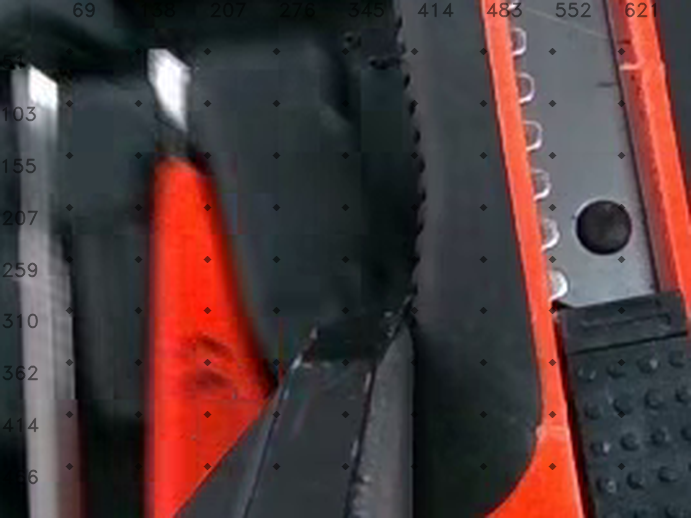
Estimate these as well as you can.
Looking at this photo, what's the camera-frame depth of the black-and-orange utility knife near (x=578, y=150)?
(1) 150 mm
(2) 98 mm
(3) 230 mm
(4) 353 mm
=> (2)
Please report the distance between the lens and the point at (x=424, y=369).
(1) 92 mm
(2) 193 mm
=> (1)
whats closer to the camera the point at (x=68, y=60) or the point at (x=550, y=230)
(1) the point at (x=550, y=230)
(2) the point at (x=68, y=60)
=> (1)
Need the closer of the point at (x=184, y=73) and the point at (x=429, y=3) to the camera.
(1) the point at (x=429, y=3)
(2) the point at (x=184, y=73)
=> (1)
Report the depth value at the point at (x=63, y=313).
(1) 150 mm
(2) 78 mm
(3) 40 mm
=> (1)
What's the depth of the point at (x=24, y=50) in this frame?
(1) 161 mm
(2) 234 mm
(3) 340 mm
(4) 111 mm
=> (1)
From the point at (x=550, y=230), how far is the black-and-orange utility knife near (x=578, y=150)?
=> 9 mm
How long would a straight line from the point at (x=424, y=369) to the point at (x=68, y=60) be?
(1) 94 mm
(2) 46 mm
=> (1)
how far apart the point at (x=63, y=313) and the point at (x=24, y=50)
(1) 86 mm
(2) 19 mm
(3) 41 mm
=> (3)
